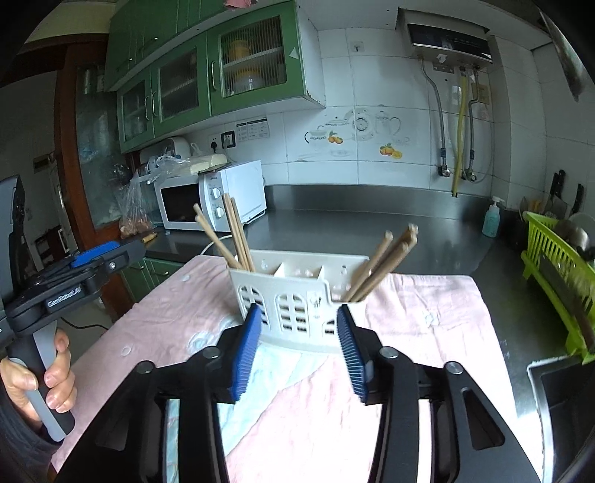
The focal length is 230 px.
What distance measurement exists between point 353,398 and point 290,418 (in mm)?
87

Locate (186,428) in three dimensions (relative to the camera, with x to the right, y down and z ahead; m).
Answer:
(-0.031, 0.049, 0.044)

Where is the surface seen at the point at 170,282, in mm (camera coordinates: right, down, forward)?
(-346, 82, 556)

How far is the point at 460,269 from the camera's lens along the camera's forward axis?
1.691ft

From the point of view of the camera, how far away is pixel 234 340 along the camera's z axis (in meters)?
0.09

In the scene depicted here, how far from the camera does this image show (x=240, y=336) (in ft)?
0.31

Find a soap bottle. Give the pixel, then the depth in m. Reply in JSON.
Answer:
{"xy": [491, 217], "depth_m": 0.651}

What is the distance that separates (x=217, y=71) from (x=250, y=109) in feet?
0.69

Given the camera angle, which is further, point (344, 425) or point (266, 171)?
point (266, 171)

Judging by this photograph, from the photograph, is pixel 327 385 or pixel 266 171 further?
pixel 266 171

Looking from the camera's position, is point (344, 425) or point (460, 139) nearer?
point (344, 425)

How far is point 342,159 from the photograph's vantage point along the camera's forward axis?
951 mm

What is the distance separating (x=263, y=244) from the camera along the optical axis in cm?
75.9

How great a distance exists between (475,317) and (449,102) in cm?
88.0

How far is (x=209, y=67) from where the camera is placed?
1.993 ft

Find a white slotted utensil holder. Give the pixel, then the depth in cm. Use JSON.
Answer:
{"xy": [293, 294], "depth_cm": 28.9}

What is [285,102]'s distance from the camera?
68.3 centimetres

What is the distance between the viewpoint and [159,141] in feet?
3.22

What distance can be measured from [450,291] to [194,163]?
1.02 m

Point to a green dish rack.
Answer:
(557, 268)
